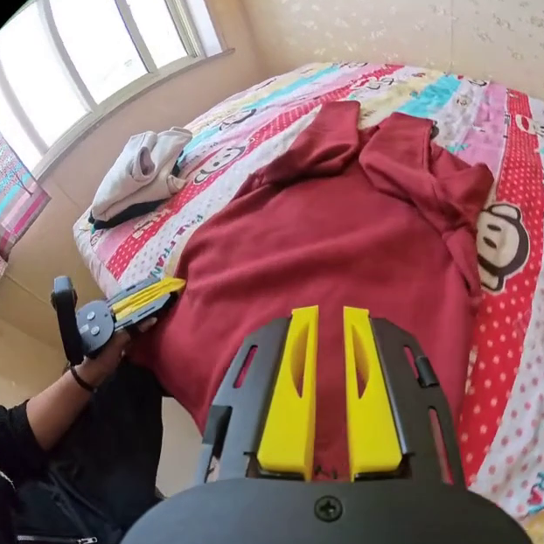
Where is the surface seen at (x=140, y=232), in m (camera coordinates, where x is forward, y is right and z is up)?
(0.564, -0.318, 0.104)

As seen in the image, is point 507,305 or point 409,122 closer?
point 507,305

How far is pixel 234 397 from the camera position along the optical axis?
0.242 ft

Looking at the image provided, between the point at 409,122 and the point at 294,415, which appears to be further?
the point at 409,122

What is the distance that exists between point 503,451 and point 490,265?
0.24 metres

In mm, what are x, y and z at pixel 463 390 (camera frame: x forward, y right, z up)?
(166, 180, -109)

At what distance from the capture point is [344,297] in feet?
0.90

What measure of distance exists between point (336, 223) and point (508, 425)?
0.34 m

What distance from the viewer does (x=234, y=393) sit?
0.07 meters

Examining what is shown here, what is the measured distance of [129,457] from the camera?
0.33 m

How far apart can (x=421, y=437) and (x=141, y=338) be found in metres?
0.42

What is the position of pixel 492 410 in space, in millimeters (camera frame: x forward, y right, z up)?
(144, 210, -128)

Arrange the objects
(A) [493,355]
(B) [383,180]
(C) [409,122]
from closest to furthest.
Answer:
(A) [493,355] < (B) [383,180] < (C) [409,122]

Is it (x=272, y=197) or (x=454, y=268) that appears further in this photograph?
(x=272, y=197)

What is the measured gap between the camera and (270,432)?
6.0cm

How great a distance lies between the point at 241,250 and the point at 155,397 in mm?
354

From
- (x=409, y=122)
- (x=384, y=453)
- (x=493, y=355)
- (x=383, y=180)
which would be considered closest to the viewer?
(x=384, y=453)

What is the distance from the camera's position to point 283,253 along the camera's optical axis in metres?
0.34

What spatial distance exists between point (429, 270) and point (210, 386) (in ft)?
1.00

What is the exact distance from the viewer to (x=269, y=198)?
0.45m

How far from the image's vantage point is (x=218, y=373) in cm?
26.4

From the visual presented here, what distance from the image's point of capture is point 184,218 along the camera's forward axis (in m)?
0.52

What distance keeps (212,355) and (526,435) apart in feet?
1.21
